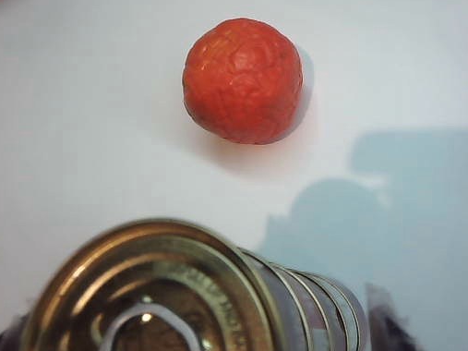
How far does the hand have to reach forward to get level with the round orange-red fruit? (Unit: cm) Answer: About 14.8 cm along the axis.
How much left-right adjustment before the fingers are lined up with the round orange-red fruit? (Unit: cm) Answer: That's 0.4 cm to the right.
